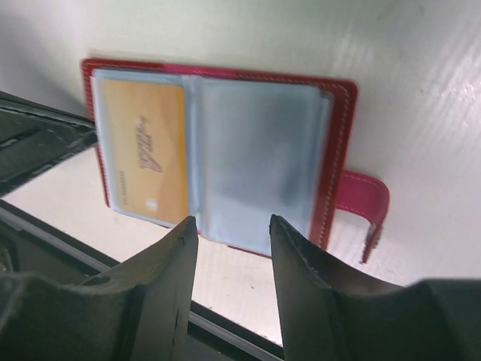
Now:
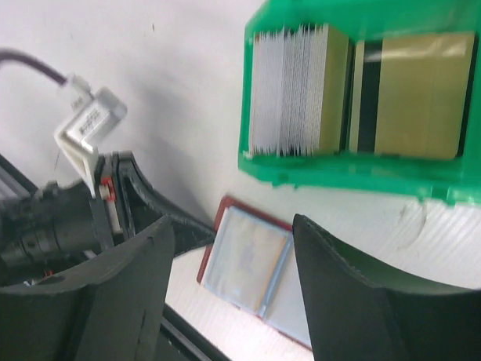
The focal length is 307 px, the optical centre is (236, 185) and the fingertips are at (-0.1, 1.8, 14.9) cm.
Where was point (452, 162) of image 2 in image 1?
out of view
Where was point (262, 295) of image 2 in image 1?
[184, 198]
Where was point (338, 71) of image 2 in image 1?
out of view
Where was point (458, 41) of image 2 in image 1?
out of view
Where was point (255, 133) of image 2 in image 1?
out of view
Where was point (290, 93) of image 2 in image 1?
out of view
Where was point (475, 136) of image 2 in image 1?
out of view
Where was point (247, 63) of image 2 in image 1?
out of view
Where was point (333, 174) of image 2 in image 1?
out of view
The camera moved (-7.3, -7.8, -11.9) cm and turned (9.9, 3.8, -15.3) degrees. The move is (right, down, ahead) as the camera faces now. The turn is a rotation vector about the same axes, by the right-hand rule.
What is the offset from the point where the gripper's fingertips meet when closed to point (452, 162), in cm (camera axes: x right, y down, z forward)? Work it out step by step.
Match in image 1: out of view, so can't triangulate
Depth ≈ 21.5 cm
Right of the camera ≈ 15.3 cm
Down from the camera ≈ -1.6 cm
Offset = (right, down, depth) − fingertips = (15.3, -1.6, 21.5) − (-0.1, 1.8, 14.9) = (15.4, -3.4, 6.6) cm
Would the fingertips close on that exact spot? no
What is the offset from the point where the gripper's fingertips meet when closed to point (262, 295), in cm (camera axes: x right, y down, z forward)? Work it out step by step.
Match in image 1: (184, 198)
Lens distortion: small
With the camera's turn undone = (184, 198) rotated by (-9.9, -3.8, 15.3) degrees = (153, 234)
Disparity in x = 153 − 262 = -109 px
Pixels from centre = 153 − 236 = -83 px
Depth = (focal length × move right − pixels from centre × move ahead) ÷ disparity = (307 × (-7.3) − (-83) × (-11.9)) ÷ (-109) = (-2241.1 − 987.7) ÷ (-109) = -3228.8 ÷ (-109) = 29.6 cm
Right of the camera = (x − centre x) × depth ÷ focal length = (262 − 236) × 29.6 ÷ 307 = 2.5 cm
Down from the camera = (y − centre y) × depth ÷ focal length = (295 − 185) × 29.6 ÷ 307 = 10.6 cm
Offset = (right, down, depth) − fingertips = (2.5, 10.6, 29.6) − (-0.1, 1.8, 14.9) = (2.6, 8.8, 14.7) cm
Would the fingertips close on that exact spot? no
